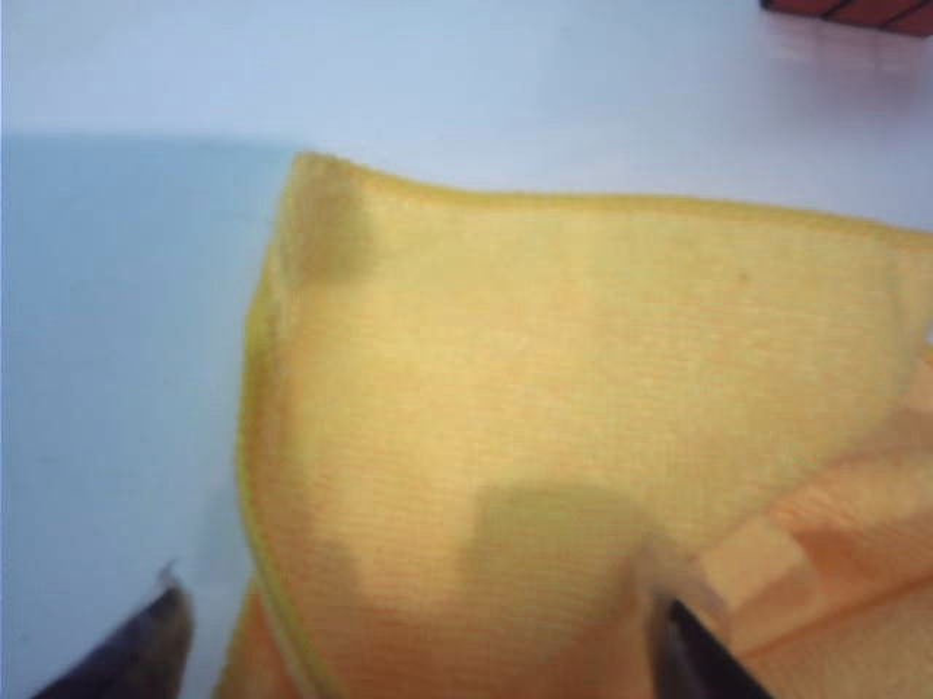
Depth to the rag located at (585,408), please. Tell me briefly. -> Roughly 13.0 cm.
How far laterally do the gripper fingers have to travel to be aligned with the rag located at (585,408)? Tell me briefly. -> That's 3.0 cm right.
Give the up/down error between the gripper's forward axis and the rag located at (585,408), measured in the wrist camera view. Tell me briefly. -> Roughly 0.6 cm up.
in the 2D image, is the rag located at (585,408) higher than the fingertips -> Yes.
